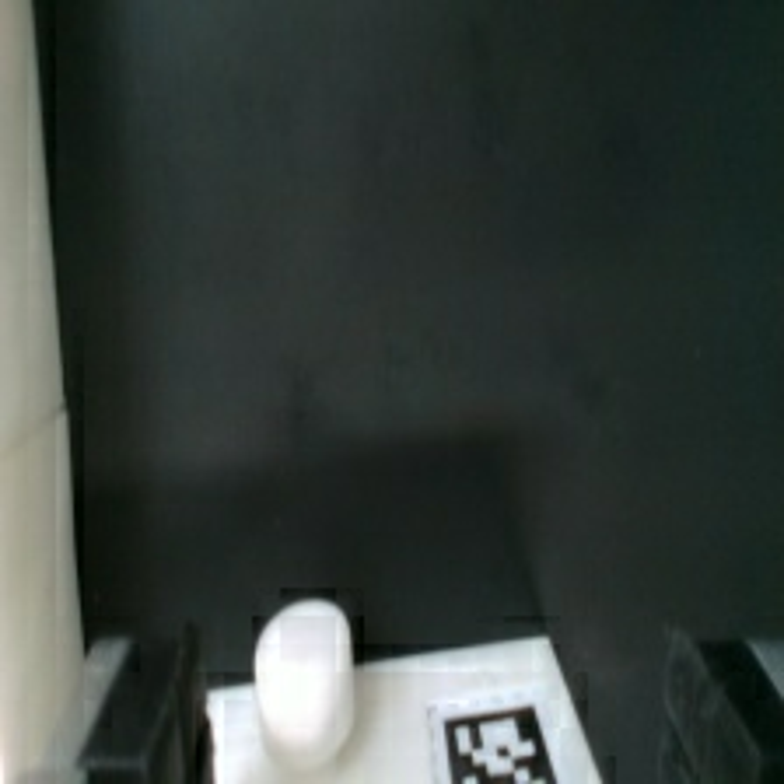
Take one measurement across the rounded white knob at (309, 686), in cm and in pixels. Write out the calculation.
Actual size ≈ 1.8 cm
Opposite edges: (257, 686), (351, 686)
Size in pixels = 351 − 257 = 94 px
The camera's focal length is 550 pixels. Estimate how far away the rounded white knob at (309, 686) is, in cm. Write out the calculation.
Depth = focal length × actual size / size in pixels = 550 × 1.8 / 94 = 10.5 cm
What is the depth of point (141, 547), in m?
0.129
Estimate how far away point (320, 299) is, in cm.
12.1
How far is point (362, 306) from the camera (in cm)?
12.2
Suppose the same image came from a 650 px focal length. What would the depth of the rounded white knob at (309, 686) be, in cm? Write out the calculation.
Depth = focal length × actual size / size in pixels = 650 × 1.8 / 94 = 12.4 cm
